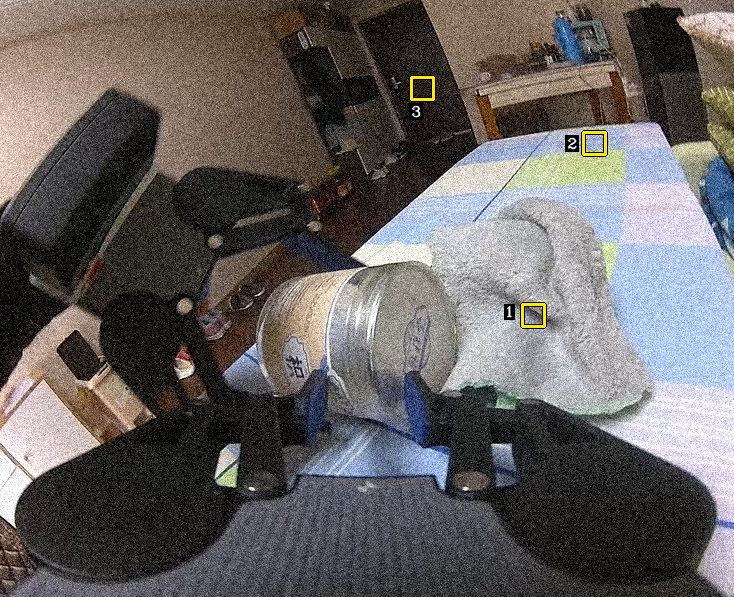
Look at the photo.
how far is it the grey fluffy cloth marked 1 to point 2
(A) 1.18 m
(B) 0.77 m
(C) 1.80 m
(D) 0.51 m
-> (D)
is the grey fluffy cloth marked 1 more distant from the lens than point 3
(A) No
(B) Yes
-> (A)
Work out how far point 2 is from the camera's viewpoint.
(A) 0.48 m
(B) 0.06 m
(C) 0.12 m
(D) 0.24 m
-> (A)
